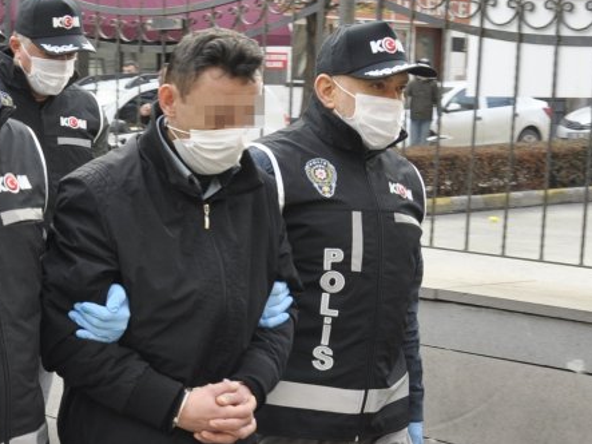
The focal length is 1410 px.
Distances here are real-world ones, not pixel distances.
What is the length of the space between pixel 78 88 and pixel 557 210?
219 cm

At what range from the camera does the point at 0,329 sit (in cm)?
290

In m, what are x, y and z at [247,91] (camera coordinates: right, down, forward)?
(-0.11, -0.30, 3.26)

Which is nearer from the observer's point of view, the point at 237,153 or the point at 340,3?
the point at 237,153

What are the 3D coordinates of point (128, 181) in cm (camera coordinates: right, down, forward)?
(-38, -9, 320)

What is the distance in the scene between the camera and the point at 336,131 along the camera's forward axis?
12.6ft

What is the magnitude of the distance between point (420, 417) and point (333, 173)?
0.80m

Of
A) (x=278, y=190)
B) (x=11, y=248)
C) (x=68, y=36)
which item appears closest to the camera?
(x=11, y=248)

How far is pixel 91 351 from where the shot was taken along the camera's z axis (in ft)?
10.1

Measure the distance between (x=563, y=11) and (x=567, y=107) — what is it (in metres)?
0.46

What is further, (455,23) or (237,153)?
(455,23)

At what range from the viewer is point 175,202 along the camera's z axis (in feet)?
10.5

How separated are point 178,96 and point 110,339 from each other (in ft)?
1.95

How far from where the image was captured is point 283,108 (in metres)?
6.59

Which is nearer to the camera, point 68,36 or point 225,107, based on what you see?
point 225,107

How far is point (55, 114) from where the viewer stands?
535 cm

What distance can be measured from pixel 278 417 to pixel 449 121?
2.64 metres

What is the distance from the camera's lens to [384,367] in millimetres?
3787

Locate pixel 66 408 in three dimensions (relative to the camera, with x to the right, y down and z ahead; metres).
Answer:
(-0.54, 0.44, 3.29)

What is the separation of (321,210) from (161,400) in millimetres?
849

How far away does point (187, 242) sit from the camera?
320 centimetres

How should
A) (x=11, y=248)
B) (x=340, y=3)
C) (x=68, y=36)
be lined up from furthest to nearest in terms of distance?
(x=340, y=3) → (x=68, y=36) → (x=11, y=248)

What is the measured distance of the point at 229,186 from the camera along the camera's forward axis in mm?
3303
